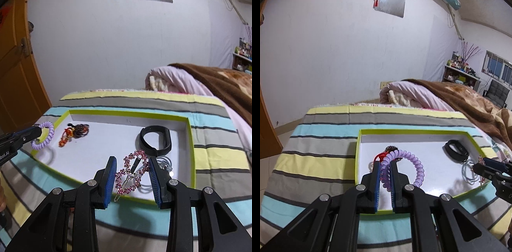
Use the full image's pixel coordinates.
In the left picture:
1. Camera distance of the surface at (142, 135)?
~20.5 cm
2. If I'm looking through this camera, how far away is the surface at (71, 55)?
~96.0 cm
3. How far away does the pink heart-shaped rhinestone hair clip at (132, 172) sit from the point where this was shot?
~11.4 cm
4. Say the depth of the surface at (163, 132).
~20.9 cm
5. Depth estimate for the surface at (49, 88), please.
~111.5 cm
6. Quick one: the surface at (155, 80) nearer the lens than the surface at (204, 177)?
no
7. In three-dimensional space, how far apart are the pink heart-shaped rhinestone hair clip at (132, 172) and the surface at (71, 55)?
~126.8 cm
